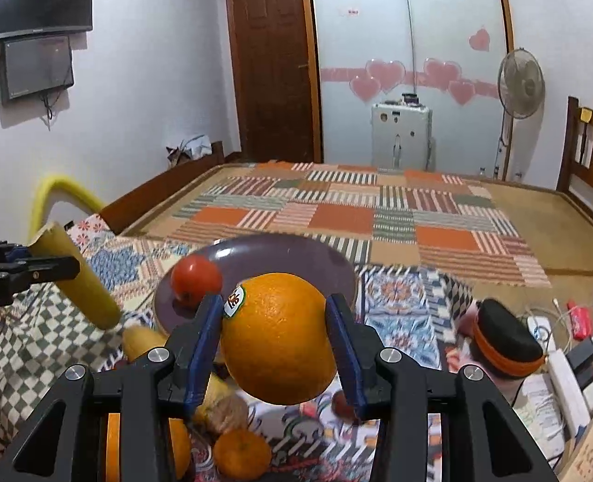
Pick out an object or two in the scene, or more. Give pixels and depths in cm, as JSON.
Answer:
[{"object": "orange", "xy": [280, 339], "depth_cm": 10.4}]

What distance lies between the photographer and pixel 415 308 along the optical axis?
0.846ft

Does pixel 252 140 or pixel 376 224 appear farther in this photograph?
pixel 252 140

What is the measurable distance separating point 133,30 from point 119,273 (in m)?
1.864

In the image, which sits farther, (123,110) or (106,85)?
(123,110)

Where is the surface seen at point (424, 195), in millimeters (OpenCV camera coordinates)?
(477, -162, 978)

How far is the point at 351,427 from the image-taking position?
0.534ft

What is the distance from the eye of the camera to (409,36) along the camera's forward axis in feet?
4.967

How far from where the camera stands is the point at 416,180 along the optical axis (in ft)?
3.684

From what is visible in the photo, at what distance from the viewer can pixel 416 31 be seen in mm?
1473

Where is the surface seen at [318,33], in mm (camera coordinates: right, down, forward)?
(197, -1494, 1675)

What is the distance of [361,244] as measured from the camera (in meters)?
0.717

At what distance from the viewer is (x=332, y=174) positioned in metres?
1.211

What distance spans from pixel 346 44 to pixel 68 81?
1775 millimetres

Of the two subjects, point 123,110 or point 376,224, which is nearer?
point 376,224

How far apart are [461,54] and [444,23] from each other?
25.5 cm

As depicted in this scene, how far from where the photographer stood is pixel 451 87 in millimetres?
1609

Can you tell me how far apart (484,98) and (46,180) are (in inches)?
107.69
